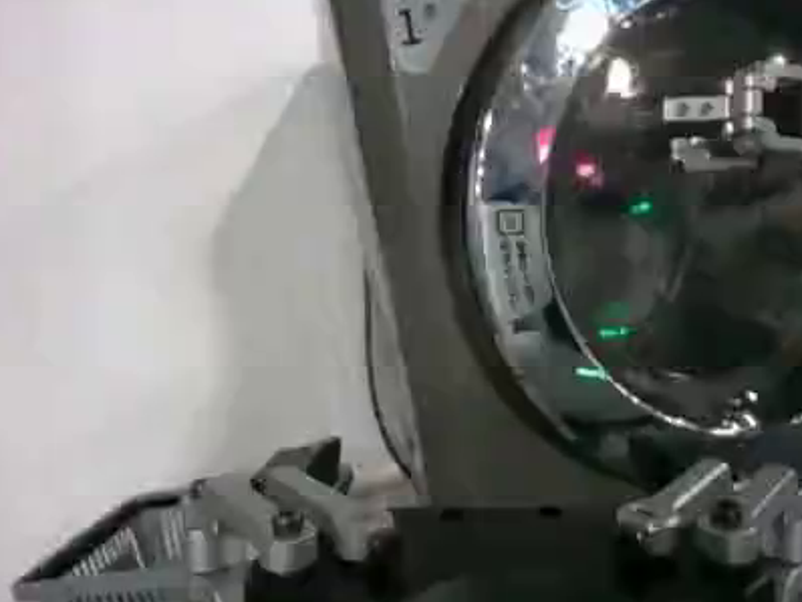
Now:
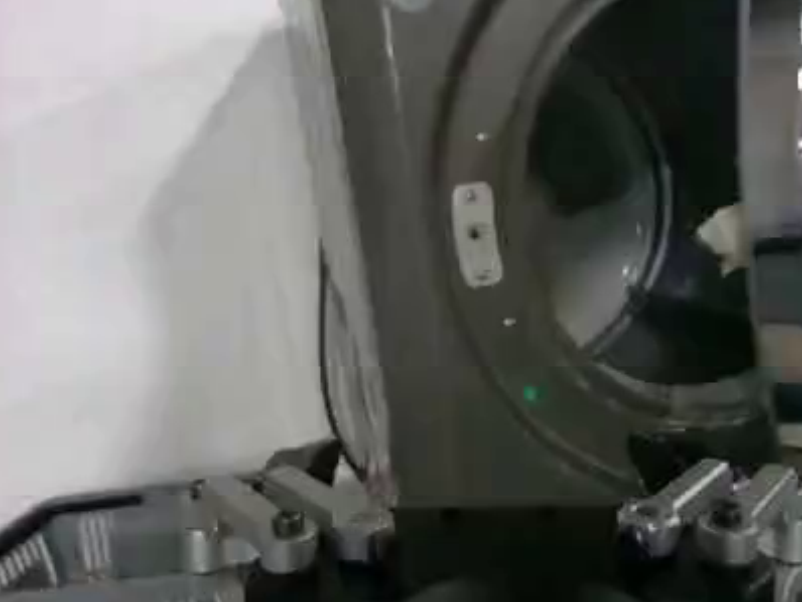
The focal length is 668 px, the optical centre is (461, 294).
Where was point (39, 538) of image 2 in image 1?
[127, 529]
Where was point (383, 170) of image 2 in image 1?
[401, 207]
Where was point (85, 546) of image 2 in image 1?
[166, 535]
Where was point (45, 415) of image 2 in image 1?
[129, 421]
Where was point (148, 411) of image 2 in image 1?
[216, 416]
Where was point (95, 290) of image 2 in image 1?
[168, 309]
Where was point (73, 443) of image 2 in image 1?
[153, 446]
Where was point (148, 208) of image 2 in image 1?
[211, 234]
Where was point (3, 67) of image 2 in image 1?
[84, 116]
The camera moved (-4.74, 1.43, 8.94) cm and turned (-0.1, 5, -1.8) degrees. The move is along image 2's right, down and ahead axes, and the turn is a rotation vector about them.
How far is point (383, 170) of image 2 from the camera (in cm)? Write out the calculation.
Same point in image 1: (401, 207)
Lens distortion: small
Corrected for the turn = (401, 207) rotated by (0.1, -5, 1.8) degrees = (344, 202)
Parallax in x = 344 − 383 = -39 px
Pixels from centre = 344 − 461 = -117 px
Depth = (focal length × move right − pixels from centre × move ahead) ÷ parallax = (668 × (-4.74) − (-117) × 8.94) ÷ (-39) = (-3166.32 − (-1045.98)) ÷ (-39) = -2120.34 ÷ (-39) = 54.4 cm
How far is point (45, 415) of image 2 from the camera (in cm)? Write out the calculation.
Same point in image 1: (129, 421)
Lens distortion: small
Corrected for the turn = (129, 421) rotated by (0.1, -5, 1.8) degrees = (49, 414)
Parallax in x = 49 − 45 = 4 px, too small to triangulate
Depth ≈ 113.7 cm
